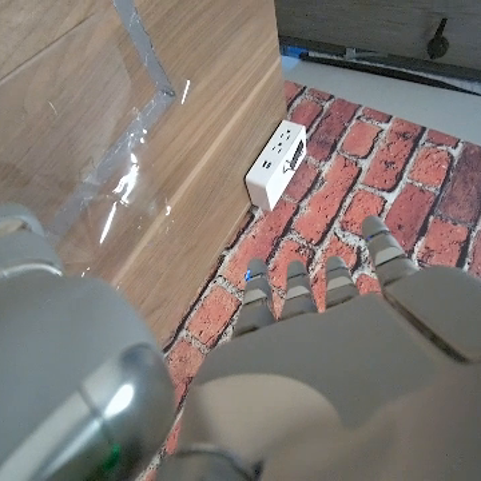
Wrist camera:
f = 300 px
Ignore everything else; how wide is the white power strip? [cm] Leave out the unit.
7.3
